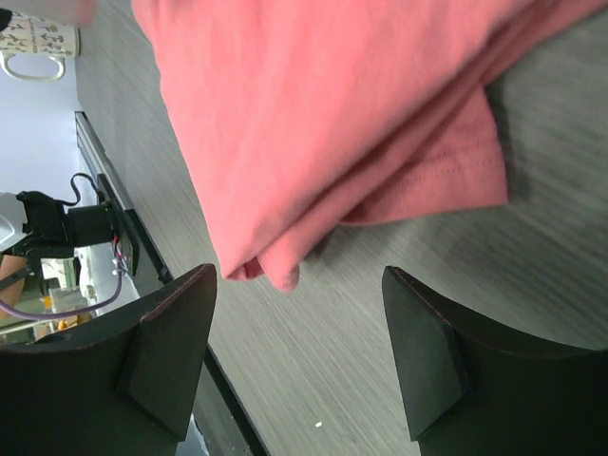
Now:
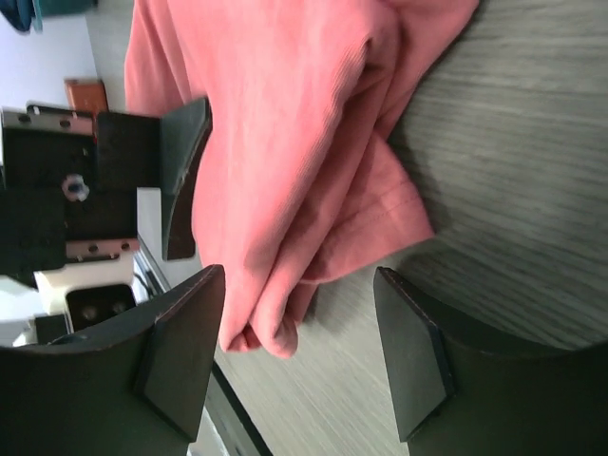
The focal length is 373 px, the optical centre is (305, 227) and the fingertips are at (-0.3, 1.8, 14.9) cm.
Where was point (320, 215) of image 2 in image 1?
[388, 157]
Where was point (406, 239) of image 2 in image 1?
[472, 201]
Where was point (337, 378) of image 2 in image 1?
[331, 319]
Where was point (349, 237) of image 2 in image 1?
[403, 186]
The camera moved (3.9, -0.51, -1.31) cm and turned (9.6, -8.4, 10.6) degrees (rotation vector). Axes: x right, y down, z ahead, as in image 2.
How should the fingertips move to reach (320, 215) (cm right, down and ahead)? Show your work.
Match in image 1: (388, 157)
Lens distortion: small
With the camera's turn undone = (388, 157) rotated by (-9.6, 8.4, -10.6) degrees = (436, 199)
Parallax in x = 436 - 320 = 116 px
Pixels from centre = 436 - 305 = 131 px
Depth = (focal length * move right - pixels from centre * move ahead) / parallax = (373 * 3.9 - 131 * (-1.31)) / 116 = (1454.7 - (-171.61)) / 116 = 1626.31 / 116 = 14.0 cm
Right of the camera = (x - centre x) * depth / focal length = (320 - 305) * 14.0 / 373 = 0.6 cm
Down from the camera = (y - centre y) * depth / focal length = (215 - 227) * 14.0 / 373 = -0.5 cm
Offset = (right, down, depth) - fingertips = (0.6, -0.5, 14.0) - (-0.3, 1.8, 14.9) = (0.9, -2.3, -0.9) cm
Between the fingers? no
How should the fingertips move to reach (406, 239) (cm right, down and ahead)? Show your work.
Match in image 1: (472, 201)
Lens distortion: small
With the camera's turn undone = (472, 201) rotated by (-9.6, 8.4, -10.6) degrees = (539, 226)
Parallax in x = 539 - 406 = 133 px
Pixels from centre = 539 - 305 = 234 px
Depth = (focal length * move right - pixels from centre * move ahead) / parallax = (373 * 3.9 - 234 * (-1.31)) / 133 = (1454.7 - (-306.54)) / 133 = 1761.24 / 133 = 13.2 cm
Right of the camera = (x - centre x) * depth / focal length = (406 - 305) * 13.2 / 373 = 3.6 cm
Down from the camera = (y - centre y) * depth / focal length = (239 - 227) * 13.2 / 373 = 0.4 cm
Offset = (right, down, depth) - fingertips = (3.6, 0.4, 13.2) - (-0.3, 1.8, 14.9) = (3.9, -1.4, -1.7) cm
Between the fingers? no
